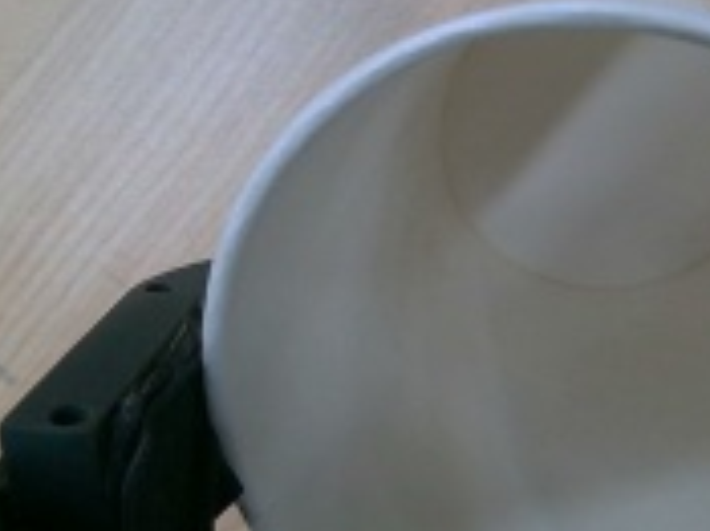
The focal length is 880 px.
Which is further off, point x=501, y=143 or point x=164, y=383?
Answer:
Point x=501, y=143
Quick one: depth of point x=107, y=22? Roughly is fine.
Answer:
Approximately 173mm
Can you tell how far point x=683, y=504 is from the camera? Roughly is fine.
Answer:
Approximately 101mm
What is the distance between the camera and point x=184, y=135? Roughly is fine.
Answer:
Approximately 176mm
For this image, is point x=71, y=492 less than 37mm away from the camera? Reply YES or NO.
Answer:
NO
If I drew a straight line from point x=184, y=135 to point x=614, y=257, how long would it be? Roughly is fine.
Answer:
Approximately 86mm
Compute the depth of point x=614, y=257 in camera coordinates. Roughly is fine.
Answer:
Approximately 164mm
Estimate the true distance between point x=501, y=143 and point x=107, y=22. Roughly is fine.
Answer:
Approximately 77mm
